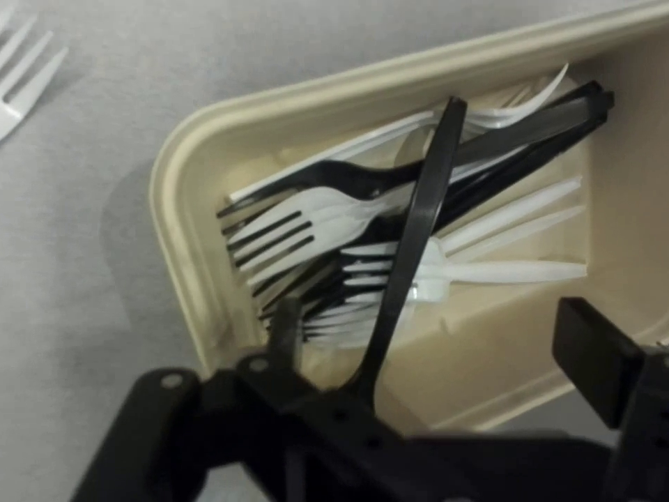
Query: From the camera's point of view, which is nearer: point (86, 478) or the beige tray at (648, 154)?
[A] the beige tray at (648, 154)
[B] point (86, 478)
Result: B
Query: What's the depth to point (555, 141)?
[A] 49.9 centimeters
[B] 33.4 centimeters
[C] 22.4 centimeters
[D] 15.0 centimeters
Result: C
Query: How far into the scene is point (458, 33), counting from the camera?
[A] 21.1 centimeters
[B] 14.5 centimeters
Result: A
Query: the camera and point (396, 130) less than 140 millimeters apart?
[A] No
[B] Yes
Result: A
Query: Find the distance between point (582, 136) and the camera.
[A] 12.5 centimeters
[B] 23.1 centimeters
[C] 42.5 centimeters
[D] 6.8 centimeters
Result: B
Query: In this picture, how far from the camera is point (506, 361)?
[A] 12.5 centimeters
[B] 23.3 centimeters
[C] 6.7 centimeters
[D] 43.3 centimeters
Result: B
